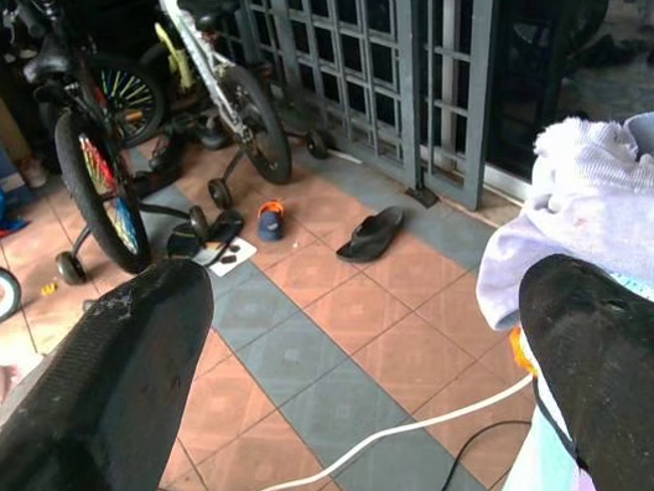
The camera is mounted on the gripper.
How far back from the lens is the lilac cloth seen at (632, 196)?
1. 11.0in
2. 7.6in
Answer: 1
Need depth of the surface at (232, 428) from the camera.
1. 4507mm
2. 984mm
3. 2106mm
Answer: 2
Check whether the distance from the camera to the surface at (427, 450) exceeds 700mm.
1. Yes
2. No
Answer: 1
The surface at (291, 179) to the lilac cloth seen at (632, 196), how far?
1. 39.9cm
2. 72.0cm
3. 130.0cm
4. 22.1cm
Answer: 3
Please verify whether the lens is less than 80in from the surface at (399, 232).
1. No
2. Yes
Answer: 2
